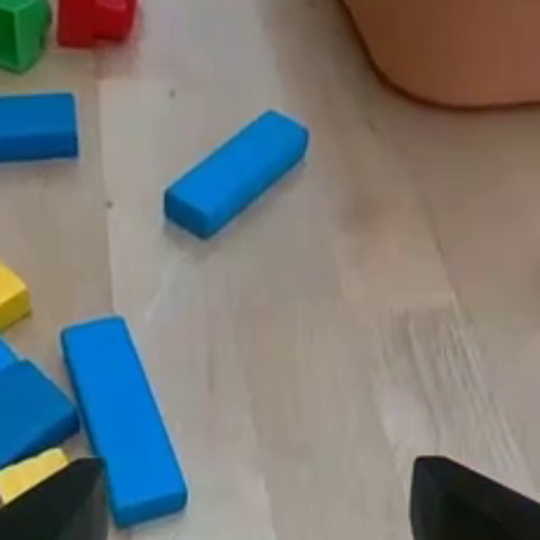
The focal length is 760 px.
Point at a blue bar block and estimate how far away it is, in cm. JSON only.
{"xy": [233, 177], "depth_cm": 32.9}
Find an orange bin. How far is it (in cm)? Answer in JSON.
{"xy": [508, 15], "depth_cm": 32.7}
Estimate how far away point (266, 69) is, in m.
0.398
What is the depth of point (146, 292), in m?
0.310
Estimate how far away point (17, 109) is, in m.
0.348
